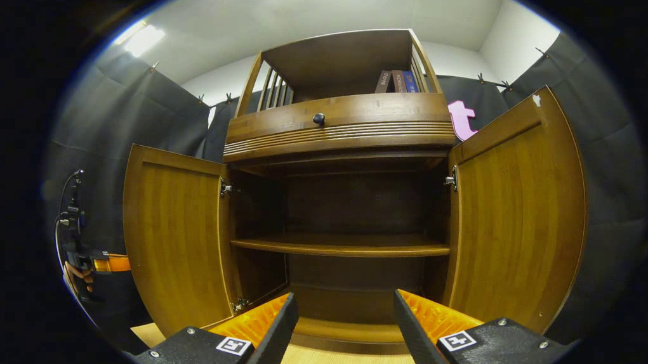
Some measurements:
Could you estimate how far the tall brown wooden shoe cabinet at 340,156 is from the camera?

435 millimeters.

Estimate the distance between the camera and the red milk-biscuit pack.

No red milk-biscuit pack visible.

